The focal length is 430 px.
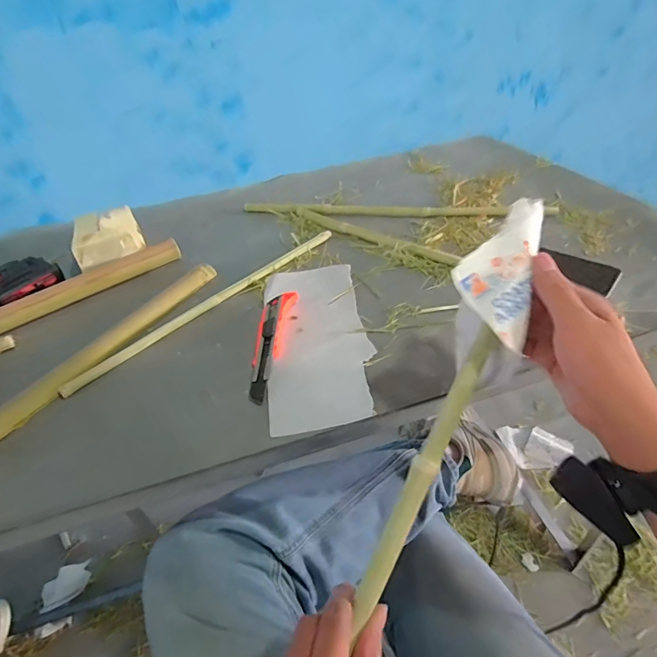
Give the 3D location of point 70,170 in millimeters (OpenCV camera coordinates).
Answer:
(-661, -405, 1104)

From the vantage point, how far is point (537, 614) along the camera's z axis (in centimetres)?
94.8

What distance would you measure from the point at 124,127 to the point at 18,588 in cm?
111.7

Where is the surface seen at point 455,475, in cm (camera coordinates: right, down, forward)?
(18.2, 21.1, 61.8)

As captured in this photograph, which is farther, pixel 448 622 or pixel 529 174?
pixel 529 174

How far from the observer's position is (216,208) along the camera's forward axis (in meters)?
0.768

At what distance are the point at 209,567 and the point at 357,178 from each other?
2.263 feet

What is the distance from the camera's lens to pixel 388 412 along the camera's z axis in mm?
419

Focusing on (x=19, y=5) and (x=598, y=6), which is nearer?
(x=19, y=5)

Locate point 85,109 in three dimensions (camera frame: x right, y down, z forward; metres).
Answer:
(-0.593, -0.535, 1.052)

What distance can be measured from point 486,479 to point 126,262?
615 millimetres

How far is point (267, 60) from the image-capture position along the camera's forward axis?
1128mm

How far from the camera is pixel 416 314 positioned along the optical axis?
1.703 feet

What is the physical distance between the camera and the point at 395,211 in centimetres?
72.3

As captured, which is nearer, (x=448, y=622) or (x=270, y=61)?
(x=448, y=622)

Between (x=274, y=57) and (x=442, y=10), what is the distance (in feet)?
1.641

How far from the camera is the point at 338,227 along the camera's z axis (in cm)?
70.1

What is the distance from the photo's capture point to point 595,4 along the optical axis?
1256 mm

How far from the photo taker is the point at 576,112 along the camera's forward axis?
1425mm

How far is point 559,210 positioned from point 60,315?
29.22 inches

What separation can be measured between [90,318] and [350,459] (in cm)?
39.8

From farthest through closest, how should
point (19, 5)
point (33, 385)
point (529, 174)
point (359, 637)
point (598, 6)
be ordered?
point (598, 6) → point (19, 5) → point (529, 174) → point (33, 385) → point (359, 637)

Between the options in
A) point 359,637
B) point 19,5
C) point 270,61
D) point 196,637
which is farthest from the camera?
point 270,61
